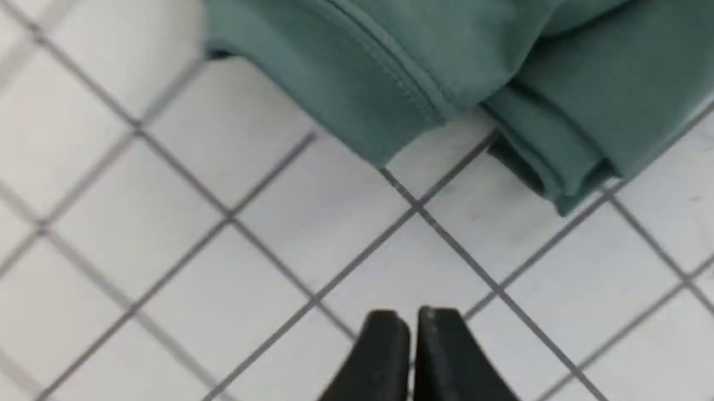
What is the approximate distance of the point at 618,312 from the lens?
268 millimetres

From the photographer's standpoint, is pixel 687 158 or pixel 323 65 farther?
pixel 687 158

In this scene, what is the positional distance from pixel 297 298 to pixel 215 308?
29 mm

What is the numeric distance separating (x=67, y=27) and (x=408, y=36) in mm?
118

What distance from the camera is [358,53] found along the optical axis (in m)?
0.20

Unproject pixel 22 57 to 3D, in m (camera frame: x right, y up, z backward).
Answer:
(-0.106, 0.046, -0.250)

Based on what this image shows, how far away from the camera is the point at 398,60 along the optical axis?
0.636 feet

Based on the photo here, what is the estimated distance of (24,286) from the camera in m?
0.27

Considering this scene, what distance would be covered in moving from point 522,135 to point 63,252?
0.521 feet

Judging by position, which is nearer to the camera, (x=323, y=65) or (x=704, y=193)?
(x=323, y=65)

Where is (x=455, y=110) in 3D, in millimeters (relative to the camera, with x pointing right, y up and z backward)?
(26, 24, -199)

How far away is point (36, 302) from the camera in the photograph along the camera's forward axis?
27.3 cm

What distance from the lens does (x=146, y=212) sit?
26.3 centimetres

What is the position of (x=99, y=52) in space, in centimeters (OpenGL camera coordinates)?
(-8.2, 4.7, -24.9)

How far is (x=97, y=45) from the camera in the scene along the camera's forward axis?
248mm

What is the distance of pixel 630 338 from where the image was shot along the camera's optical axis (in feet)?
0.88

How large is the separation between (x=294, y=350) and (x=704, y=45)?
165 mm

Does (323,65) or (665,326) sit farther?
(665,326)

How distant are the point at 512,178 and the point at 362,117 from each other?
76mm

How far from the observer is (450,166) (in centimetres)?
25.5

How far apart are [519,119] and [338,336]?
0.10 meters
